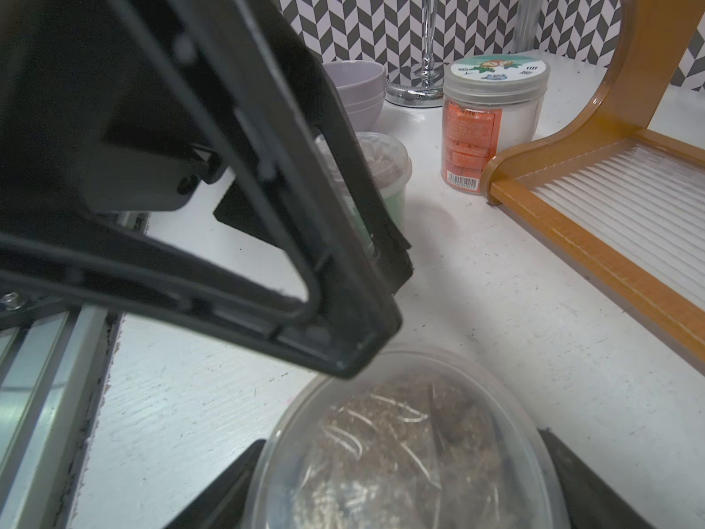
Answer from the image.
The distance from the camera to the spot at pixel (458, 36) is 0.583 meters.
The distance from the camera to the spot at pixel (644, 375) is 0.139 meters.
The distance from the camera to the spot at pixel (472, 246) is 0.221 meters.
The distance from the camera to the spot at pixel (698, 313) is 0.133 meters.
